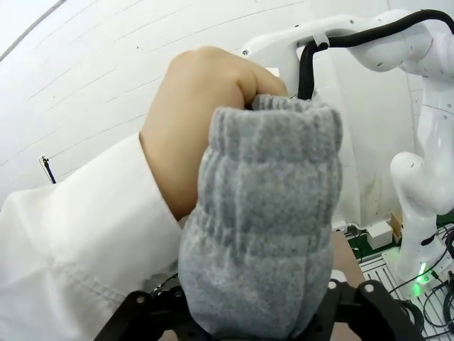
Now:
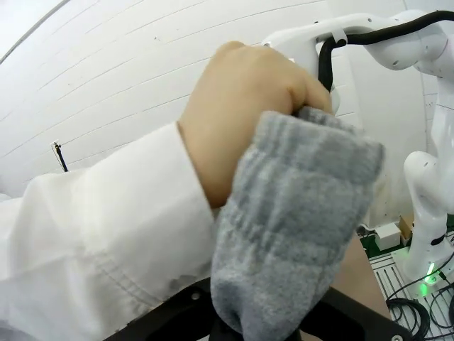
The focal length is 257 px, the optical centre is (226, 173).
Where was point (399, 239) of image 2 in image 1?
[391, 237]
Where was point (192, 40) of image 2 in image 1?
[175, 47]
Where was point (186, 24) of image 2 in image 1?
[168, 32]
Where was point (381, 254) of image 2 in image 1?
[373, 254]
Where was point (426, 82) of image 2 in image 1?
[412, 82]
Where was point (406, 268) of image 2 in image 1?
[398, 269]
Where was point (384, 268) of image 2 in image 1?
[375, 270]
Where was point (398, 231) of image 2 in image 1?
[390, 229]
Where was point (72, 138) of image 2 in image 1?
[61, 150]
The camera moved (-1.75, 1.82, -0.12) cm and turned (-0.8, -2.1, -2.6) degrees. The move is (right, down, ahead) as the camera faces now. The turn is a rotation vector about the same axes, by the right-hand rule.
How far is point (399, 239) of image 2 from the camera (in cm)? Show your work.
Same point in image 1: (391, 237)
Lens distortion: too large to triangulate
Depth by eye ≈ 137.8 cm
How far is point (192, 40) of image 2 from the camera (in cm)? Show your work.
Same point in image 1: (175, 47)
Lens distortion: too large to triangulate
Depth by eye ≈ 156.3 cm
